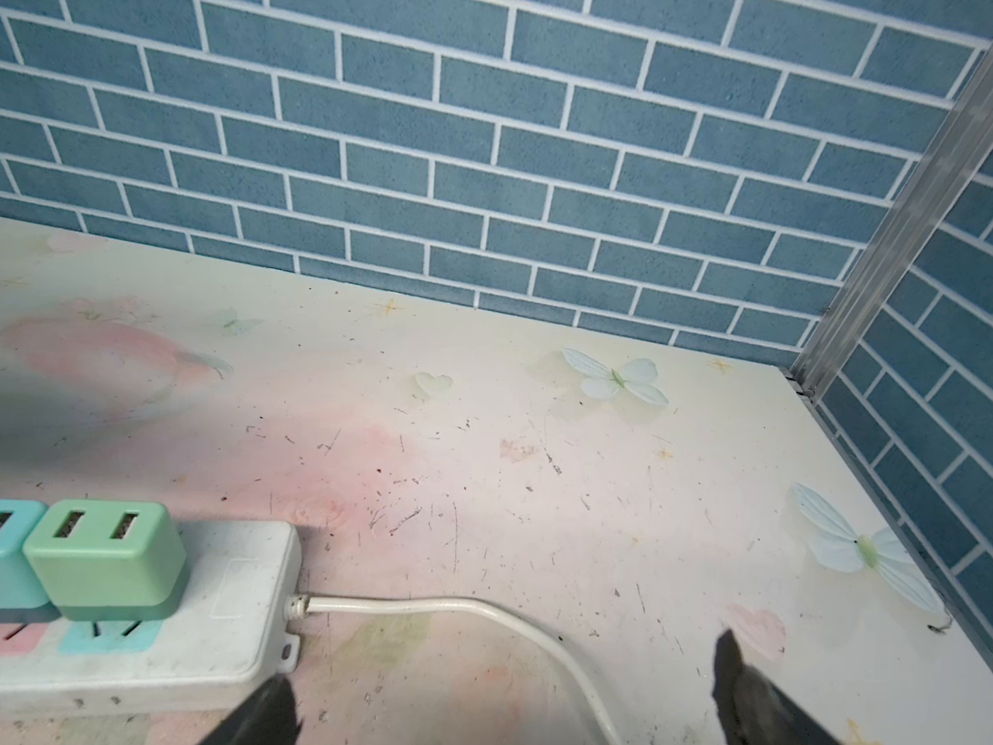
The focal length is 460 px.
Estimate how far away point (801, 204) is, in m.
0.488
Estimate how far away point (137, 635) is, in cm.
19.4
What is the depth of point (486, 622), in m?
0.259
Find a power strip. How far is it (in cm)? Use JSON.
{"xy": [48, 686], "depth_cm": 17.7}
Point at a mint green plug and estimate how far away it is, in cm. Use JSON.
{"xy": [102, 549], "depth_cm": 17.1}
